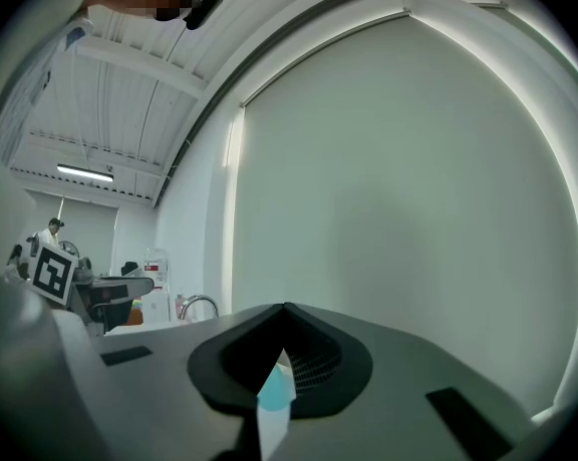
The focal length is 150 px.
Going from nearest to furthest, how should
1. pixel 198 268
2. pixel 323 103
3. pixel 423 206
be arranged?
pixel 423 206 < pixel 323 103 < pixel 198 268

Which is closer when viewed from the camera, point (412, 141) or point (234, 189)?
point (412, 141)

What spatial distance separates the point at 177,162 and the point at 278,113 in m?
2.169

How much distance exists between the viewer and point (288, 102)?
771 millimetres

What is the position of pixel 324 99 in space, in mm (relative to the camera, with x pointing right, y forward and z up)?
(181, 604, 650)

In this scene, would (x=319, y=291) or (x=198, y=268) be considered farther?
(x=198, y=268)

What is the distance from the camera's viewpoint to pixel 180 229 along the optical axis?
46.36 inches

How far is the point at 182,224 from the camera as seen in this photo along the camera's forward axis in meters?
1.154

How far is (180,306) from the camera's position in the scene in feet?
2.195

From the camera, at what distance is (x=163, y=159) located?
2021mm

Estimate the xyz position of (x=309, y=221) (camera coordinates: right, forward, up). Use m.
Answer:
(0.078, 0.572, 0.032)

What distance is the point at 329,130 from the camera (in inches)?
22.39

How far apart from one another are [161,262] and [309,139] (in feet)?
5.925

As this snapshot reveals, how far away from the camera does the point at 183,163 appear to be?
5.614ft

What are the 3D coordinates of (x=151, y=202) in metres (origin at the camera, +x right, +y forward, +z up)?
(-3.798, 3.261, 0.757)

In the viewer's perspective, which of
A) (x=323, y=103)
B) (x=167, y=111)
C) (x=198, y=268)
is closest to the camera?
(x=323, y=103)

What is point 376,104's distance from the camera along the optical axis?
44.5cm

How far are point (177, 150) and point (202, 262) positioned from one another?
6.446ft

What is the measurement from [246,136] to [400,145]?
1009 mm

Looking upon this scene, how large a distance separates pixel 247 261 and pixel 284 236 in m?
0.271

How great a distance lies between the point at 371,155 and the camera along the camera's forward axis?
0.453m

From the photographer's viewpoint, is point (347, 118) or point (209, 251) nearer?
point (347, 118)

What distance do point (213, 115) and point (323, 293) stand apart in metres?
1.793
